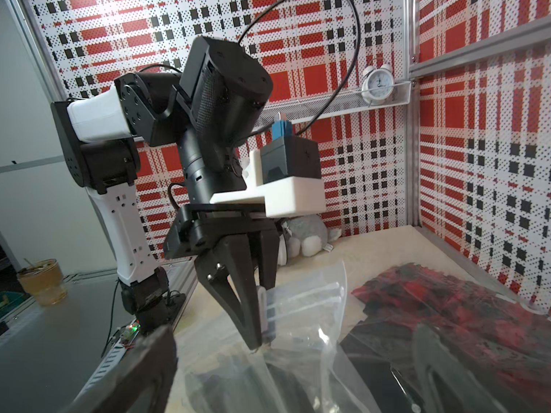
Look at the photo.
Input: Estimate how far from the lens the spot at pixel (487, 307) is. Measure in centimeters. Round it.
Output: 42 cm.
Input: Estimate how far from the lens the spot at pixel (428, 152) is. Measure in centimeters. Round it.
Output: 71 cm.
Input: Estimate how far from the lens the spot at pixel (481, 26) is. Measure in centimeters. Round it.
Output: 46 cm.
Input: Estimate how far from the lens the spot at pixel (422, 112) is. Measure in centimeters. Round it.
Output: 70 cm.
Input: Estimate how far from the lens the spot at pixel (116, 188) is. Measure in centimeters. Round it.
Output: 46 cm.
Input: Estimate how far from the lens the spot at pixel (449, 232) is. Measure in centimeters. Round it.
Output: 70 cm.
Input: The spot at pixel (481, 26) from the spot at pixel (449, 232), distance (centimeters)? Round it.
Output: 48 cm.
